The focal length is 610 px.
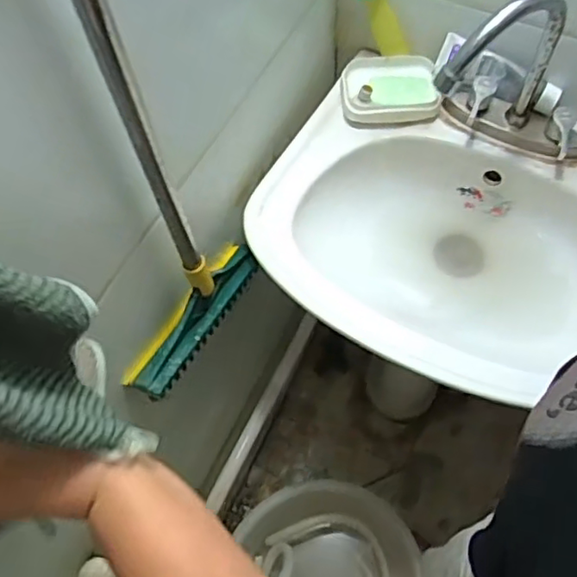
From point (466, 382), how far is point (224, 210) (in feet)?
1.07

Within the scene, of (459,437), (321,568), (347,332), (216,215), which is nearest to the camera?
(347,332)

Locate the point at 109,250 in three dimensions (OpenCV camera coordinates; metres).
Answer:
(-0.140, -0.030, 0.497)

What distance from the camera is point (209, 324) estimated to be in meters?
0.66

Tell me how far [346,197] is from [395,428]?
702 mm

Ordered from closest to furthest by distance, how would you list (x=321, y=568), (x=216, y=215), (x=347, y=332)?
1. (x=347, y=332)
2. (x=216, y=215)
3. (x=321, y=568)

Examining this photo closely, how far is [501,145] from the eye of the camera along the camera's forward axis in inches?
28.00

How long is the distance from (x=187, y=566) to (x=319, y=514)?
0.83 m

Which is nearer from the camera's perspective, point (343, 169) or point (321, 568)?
point (343, 169)

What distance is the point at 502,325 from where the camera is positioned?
2.270 ft

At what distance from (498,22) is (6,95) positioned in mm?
391

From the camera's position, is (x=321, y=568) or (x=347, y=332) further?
(x=321, y=568)

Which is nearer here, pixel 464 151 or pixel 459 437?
pixel 464 151

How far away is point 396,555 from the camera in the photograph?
3.714 ft

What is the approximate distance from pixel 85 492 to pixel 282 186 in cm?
43.9

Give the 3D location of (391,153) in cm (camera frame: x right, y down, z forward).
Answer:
(12.7, -16.6, 73.6)

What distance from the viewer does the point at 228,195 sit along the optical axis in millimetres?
703

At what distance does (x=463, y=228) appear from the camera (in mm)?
782

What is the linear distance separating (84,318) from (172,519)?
0.13 m

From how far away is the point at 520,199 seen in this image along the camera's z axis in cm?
73.5

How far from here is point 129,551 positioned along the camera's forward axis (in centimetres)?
34.6

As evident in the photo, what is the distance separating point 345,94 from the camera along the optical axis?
0.72 m

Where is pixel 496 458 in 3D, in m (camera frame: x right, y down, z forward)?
(0.445, 0.364, 1.278)
